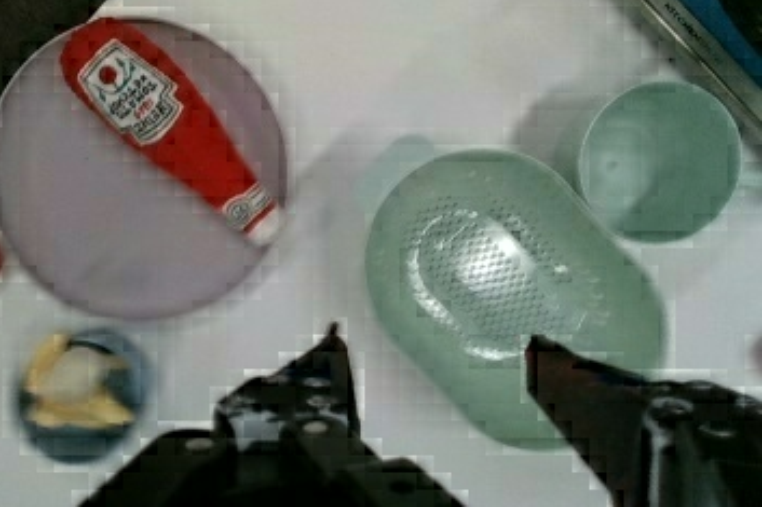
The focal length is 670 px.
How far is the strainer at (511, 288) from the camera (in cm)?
52.5
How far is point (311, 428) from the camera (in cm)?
11.0
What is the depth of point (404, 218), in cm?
54.2
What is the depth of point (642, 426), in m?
0.126
